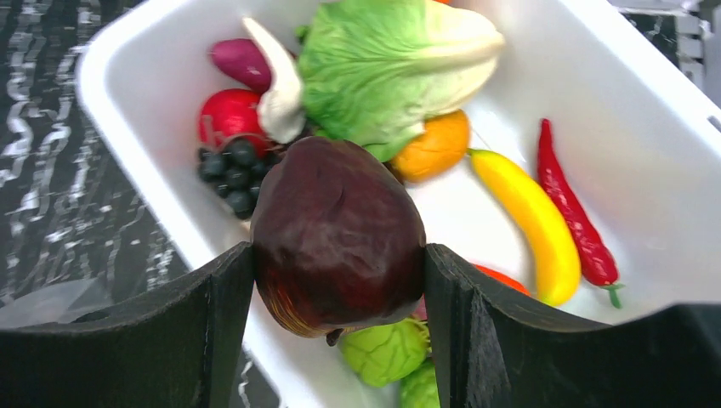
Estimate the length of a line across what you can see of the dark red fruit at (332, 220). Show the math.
Real size ≈ 7.6 cm
Endpoints: (316, 136), (354, 327)
Size in the image = √((354 − 316)² + (327 − 136)²) = 195 px
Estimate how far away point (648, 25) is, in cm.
40.5
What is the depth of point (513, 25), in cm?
29.5
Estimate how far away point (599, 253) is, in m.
0.323
